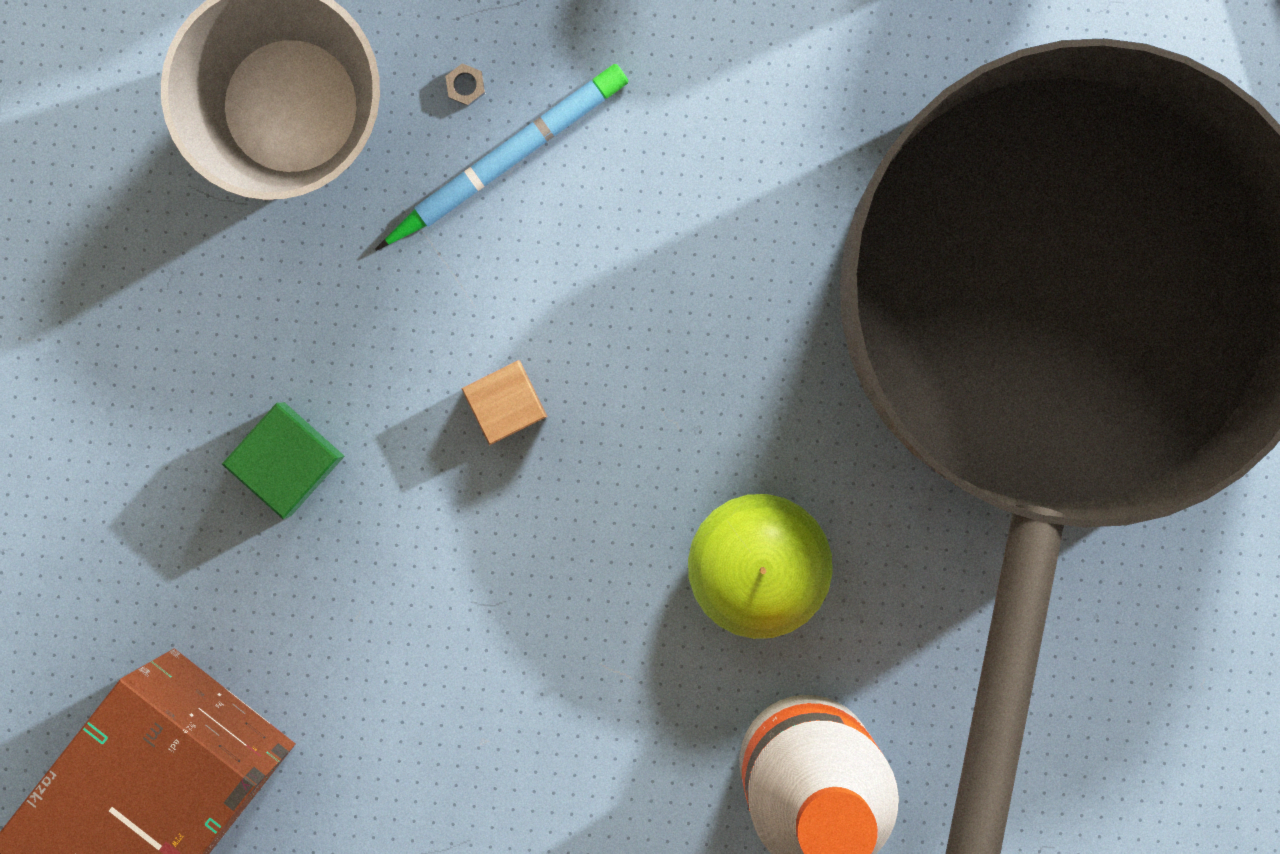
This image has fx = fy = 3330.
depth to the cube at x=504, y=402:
4.8 ft
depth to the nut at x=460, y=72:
4.8 ft
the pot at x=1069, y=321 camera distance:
4.8 ft
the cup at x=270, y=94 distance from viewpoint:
4.8 ft
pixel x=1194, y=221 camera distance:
4.8 ft
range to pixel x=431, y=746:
4.8 ft
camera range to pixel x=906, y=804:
4.9 ft
